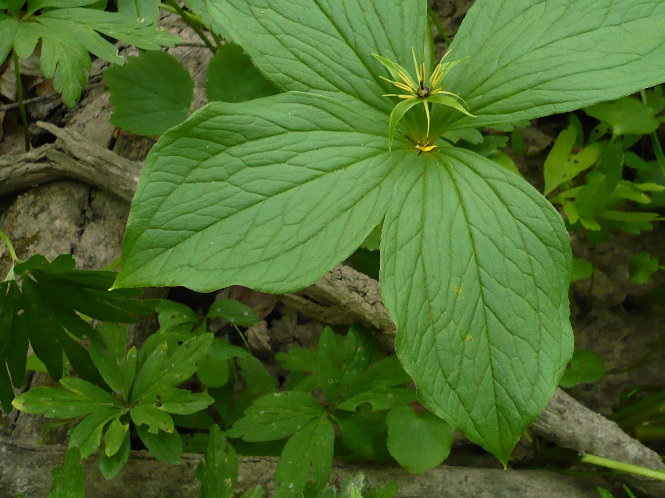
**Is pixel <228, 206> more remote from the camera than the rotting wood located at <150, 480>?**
No

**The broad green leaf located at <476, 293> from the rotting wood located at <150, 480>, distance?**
Around 5.7 inches

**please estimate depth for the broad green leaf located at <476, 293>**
Around 9.4 inches

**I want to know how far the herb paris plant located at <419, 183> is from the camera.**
Around 9.9 inches

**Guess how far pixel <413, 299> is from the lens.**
Around 9.4 inches

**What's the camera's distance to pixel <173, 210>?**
Around 9.2 inches

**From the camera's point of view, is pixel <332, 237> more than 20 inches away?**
No

